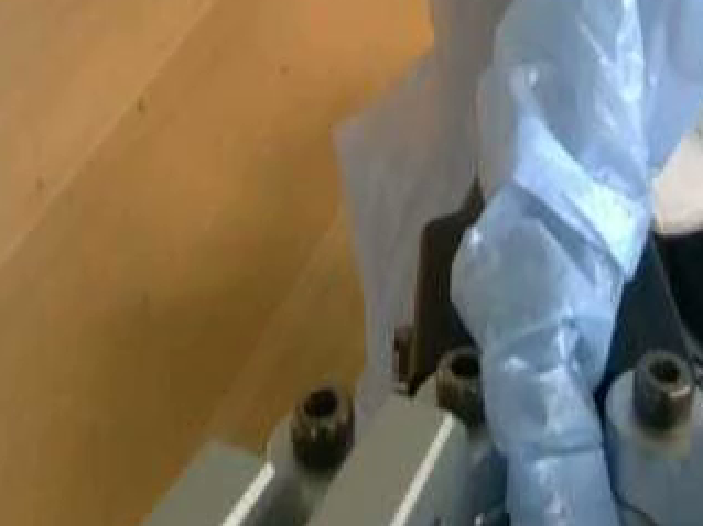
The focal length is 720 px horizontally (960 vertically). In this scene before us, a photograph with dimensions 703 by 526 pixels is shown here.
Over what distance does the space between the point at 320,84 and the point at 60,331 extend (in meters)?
0.187

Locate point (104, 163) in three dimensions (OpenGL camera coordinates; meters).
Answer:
(-0.145, 0.046, -0.452)

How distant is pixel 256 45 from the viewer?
18.92 inches

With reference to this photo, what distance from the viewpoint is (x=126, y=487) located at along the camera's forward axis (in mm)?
399

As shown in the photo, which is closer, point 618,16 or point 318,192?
point 618,16

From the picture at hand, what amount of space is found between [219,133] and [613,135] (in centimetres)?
38.7

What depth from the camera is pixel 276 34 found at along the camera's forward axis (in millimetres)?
483

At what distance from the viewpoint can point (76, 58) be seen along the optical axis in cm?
47.3

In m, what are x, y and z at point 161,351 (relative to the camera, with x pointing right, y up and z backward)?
(-0.102, -0.036, -0.420)

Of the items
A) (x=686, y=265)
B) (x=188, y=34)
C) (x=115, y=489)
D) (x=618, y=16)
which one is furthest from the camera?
(x=188, y=34)

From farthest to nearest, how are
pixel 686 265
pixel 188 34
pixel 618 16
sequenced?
pixel 188 34, pixel 686 265, pixel 618 16

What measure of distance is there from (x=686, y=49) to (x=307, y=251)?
350 mm

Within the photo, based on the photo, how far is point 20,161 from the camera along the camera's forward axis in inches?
17.74

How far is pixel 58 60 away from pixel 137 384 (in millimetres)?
169

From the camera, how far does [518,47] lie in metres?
0.101

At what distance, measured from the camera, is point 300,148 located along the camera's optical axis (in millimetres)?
459

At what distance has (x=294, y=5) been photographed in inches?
19.31

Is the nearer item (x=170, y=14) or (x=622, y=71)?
(x=622, y=71)

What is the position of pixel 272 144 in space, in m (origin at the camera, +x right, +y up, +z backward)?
(-0.048, 0.057, -0.459)

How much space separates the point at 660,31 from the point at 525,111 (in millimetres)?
22

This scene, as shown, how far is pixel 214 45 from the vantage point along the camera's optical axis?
1.573ft

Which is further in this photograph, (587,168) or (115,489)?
(115,489)

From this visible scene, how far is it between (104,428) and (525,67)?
1.161 feet
